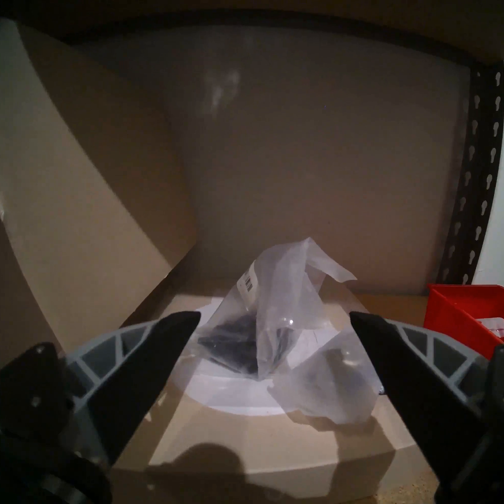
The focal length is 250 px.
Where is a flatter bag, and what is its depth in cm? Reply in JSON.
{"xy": [326, 386], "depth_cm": 12.9}
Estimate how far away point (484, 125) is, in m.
0.296
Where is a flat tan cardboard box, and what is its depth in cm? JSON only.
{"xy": [234, 446], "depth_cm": 10.4}
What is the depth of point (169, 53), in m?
0.276
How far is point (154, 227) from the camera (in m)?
0.193
